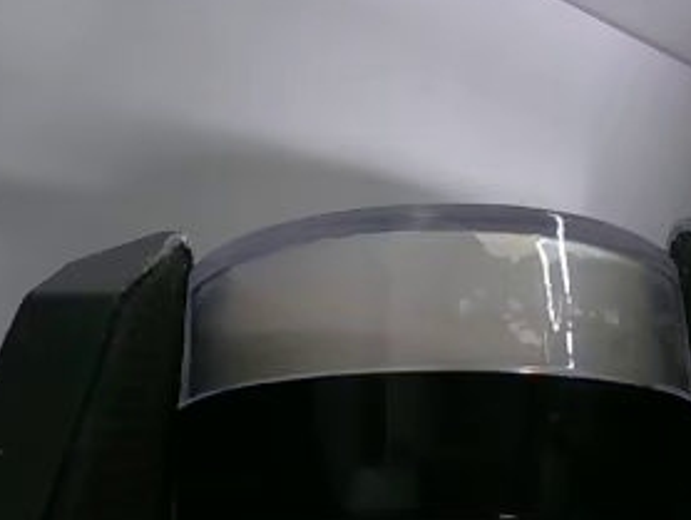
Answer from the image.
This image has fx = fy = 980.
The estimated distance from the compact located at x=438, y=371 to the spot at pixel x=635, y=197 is 9.1 centimeters.
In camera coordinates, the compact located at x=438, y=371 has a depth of 7.5 centimeters.
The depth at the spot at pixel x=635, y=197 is 15.5 centimeters.
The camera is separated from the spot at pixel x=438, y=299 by 7.8 centimeters.
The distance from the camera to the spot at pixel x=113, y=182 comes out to 13.7 centimeters.
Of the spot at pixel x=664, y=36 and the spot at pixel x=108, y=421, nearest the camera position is the spot at pixel x=108, y=421.
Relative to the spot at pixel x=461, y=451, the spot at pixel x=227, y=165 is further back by 6.8 centimeters.
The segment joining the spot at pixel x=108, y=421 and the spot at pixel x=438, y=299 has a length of 2.7 centimeters.
